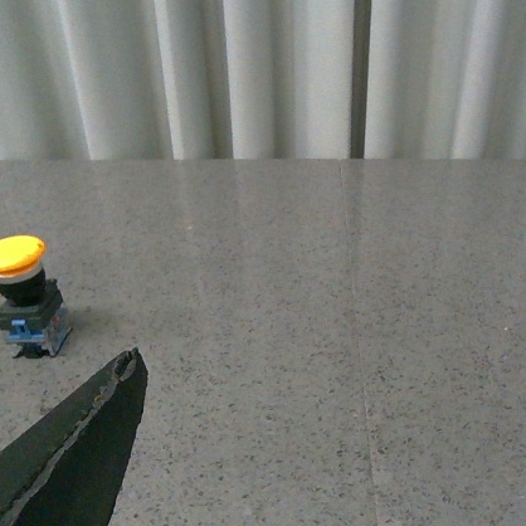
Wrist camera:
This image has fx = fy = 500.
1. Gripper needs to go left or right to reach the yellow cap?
left
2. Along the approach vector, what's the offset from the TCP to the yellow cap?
Close to 7.3 inches.
